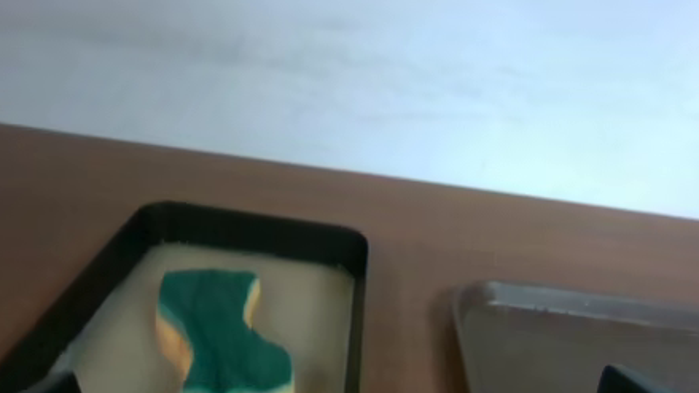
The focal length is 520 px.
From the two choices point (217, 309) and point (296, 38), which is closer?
point (217, 309)

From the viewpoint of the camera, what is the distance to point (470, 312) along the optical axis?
406 mm

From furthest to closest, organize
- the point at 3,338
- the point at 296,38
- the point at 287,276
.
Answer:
the point at 296,38 → the point at 287,276 → the point at 3,338

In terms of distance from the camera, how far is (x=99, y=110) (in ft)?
2.069

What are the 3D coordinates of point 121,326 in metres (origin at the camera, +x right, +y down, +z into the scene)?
(-0.151, 0.087, 0.338)

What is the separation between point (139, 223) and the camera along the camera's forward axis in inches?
16.19

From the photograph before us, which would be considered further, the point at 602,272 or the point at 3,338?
the point at 602,272

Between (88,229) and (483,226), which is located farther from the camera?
(483,226)

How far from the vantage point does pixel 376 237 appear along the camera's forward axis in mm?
496

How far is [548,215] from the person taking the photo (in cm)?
59.2

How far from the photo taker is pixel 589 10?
54.7 centimetres

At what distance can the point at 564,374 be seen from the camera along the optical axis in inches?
14.06

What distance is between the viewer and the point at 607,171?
624mm

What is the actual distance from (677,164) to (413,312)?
1.383 ft

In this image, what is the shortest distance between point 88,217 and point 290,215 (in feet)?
0.614

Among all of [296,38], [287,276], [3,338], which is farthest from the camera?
[296,38]

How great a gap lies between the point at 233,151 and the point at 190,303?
33.6 cm

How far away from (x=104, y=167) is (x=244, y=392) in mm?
388

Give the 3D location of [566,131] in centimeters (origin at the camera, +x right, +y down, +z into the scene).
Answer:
(25.1, -7.6, 60.5)

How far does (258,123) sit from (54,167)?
22.8 cm

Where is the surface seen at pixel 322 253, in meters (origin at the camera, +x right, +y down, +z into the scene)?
(-0.023, 0.048, 0.435)

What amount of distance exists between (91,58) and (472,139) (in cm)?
45.6

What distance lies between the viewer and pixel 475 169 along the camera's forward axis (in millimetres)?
632
